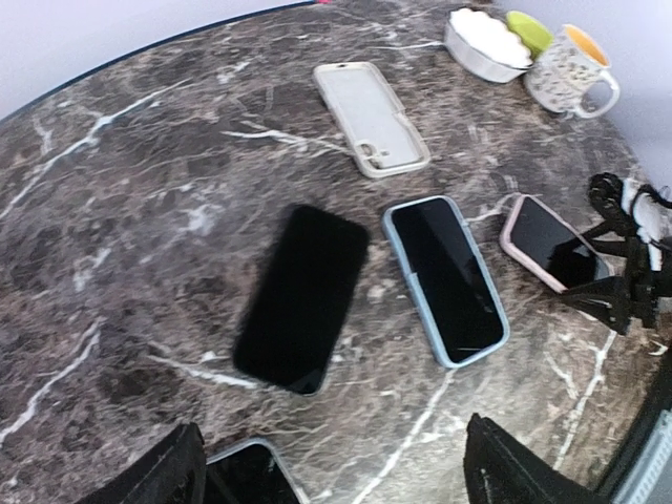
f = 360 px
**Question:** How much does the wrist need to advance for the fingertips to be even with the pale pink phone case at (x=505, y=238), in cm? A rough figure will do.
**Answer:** Looks like 25 cm.

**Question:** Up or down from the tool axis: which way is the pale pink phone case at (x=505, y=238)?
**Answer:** It's down in the gripper's frame.

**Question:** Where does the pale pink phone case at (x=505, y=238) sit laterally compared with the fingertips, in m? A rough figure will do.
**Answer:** I'd say 0.17 m to the right.

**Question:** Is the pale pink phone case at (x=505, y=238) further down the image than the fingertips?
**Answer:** No.

